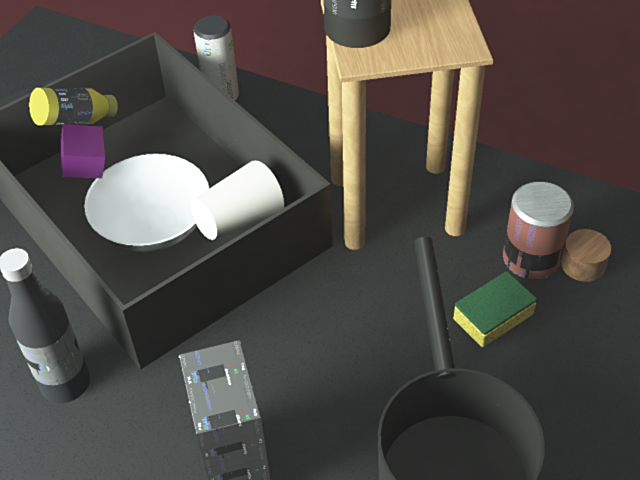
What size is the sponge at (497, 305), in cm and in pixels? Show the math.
True size ~ 9.1 cm
Edge pixels: (464, 328), (524, 288)
Size in the image = sqrt((524 - 464)**2 + (328 - 288)**2) = 72 px
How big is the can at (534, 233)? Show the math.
True size ~ 12.5 cm
Edge pixels: (524, 277), (548, 183)
Size in the image = sqrt((548 - 524)**2 + (277 - 183)**2) = 97 px
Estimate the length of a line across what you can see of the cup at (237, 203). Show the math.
True size ~ 11.3 cm
Edge pixels: (199, 227), (275, 180)
Size in the image = sqrt((275 - 199)**2 + (227 - 180)**2) = 89 px
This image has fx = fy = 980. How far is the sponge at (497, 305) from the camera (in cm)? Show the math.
Distance from the camera = focal length * true size / size in the image = 980 * 9.1 / 72 = 123.9 cm
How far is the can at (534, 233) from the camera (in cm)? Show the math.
Distance from the camera = focal length * true size / size in the image = 980 * 12.5 / 97 = 126.3 cm
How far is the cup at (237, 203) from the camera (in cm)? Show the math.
Distance from the camera = focal length * true size / size in the image = 980 * 11.3 / 89 = 124.4 cm
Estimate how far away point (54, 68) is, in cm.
156.3
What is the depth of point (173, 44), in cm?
286.5
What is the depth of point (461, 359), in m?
1.183
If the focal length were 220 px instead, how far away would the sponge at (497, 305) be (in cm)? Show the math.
Distance from the camera = focal length * true size / size in the image = 220 * 9.1 / 72 = 27.8 cm
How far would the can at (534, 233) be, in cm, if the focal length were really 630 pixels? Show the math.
Distance from the camera = focal length * true size / size in the image = 630 * 12.5 / 97 = 81.2 cm
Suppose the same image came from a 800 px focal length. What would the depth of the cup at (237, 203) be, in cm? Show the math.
Distance from the camera = focal length * true size / size in the image = 800 * 11.3 / 89 = 101.6 cm
